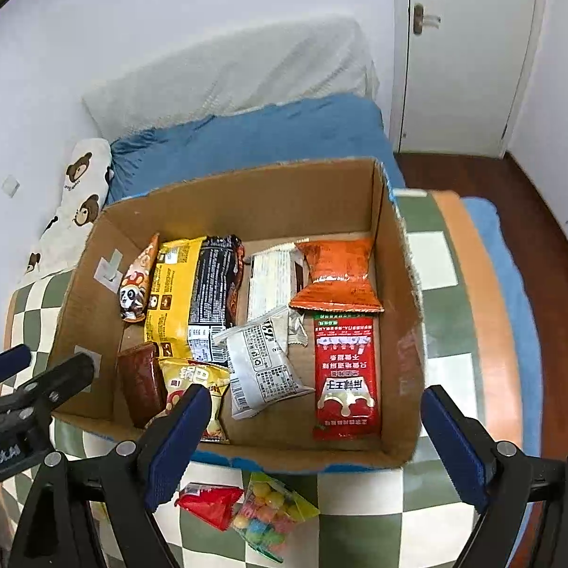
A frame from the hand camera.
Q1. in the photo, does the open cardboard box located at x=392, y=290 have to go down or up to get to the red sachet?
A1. Down

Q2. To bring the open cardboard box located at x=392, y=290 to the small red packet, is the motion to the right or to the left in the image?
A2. Left

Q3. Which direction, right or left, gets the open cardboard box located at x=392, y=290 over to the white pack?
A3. Left

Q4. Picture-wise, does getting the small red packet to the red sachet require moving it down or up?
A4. Up

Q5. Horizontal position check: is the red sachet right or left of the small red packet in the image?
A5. Right

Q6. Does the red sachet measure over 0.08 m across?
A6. No

